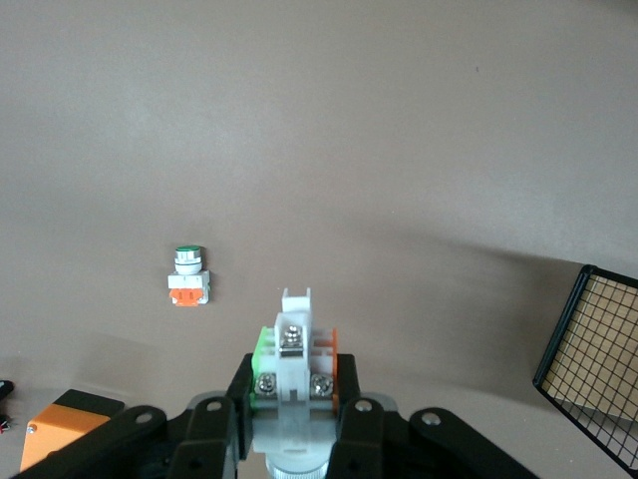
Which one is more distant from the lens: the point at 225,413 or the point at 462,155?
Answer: the point at 462,155
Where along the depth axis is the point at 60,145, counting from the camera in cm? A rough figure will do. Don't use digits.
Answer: forty-one centimetres
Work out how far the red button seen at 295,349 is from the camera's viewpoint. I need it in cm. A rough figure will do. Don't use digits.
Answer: thirteen centimetres
